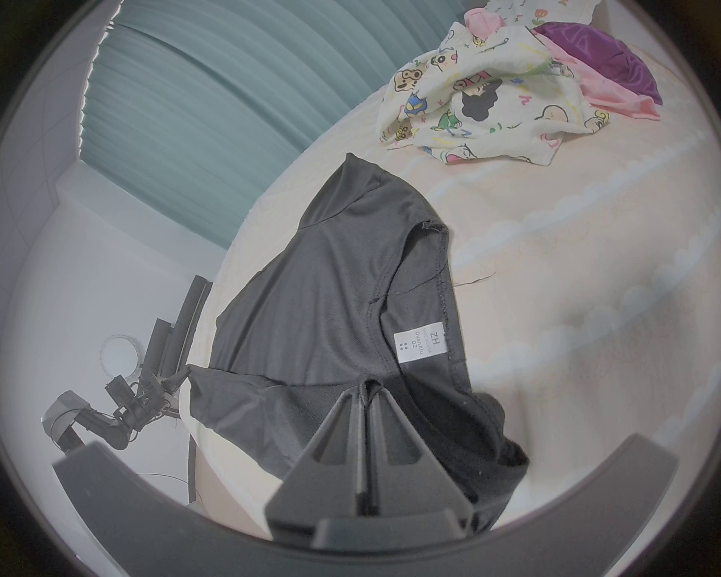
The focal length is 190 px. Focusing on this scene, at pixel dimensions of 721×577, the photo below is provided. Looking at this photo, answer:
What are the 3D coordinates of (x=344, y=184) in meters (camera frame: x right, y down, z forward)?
(-0.024, -0.160, 0.278)

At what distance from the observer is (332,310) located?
0.612 ft

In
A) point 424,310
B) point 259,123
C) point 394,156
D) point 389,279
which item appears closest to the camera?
point 424,310

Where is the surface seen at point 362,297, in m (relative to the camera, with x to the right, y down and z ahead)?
(0.002, 0.008, 0.166)

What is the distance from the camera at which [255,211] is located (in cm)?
101.7

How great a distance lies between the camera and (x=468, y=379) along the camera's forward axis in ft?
0.32

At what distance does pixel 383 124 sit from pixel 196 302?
2438 mm

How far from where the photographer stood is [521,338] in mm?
86

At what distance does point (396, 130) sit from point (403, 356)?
30.7cm

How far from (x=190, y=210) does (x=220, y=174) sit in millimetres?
702

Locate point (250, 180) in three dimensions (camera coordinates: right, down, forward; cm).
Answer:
(-100.9, -98.5, 149.8)

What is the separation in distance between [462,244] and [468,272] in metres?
0.02

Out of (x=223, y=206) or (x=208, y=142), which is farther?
(x=223, y=206)

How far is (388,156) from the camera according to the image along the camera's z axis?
262 mm

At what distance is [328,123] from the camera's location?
111.2 cm

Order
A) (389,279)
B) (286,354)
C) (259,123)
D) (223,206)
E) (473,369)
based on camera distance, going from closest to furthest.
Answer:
(473,369), (389,279), (286,354), (259,123), (223,206)

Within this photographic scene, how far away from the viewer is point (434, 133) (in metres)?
0.17

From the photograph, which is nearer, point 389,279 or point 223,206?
point 389,279

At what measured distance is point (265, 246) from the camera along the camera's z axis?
47.7 cm

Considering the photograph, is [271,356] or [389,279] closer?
[389,279]

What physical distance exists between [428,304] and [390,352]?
42mm

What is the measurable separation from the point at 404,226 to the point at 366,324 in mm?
88

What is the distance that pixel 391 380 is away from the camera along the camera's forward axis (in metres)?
0.12
